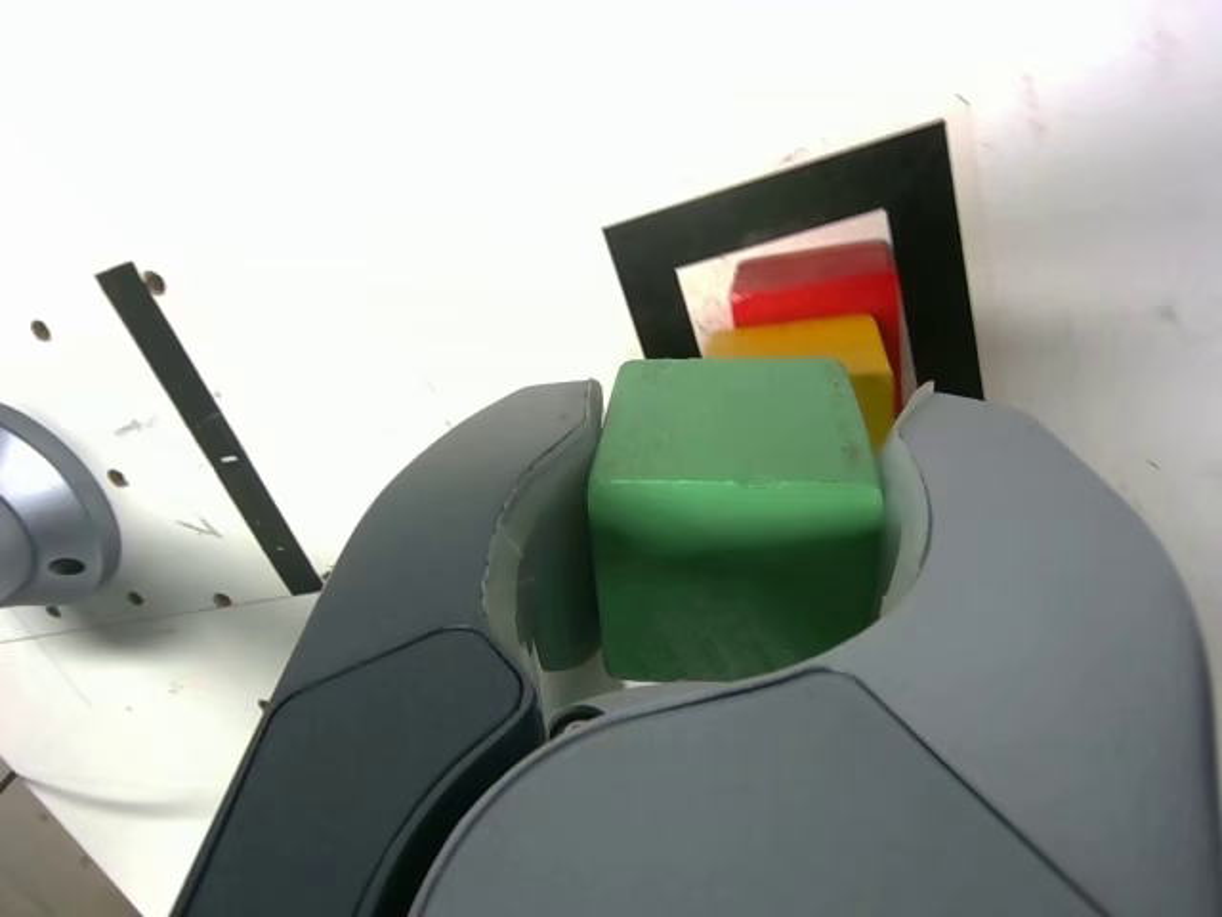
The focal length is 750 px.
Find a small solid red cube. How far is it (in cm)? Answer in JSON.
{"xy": [829, 281], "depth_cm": 18.0}
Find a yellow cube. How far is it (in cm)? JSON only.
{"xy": [846, 339], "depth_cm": 17.2}
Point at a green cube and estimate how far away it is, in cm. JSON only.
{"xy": [736, 495], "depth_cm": 9.6}
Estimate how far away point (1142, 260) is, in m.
0.199
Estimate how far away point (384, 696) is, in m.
0.069
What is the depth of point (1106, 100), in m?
0.184
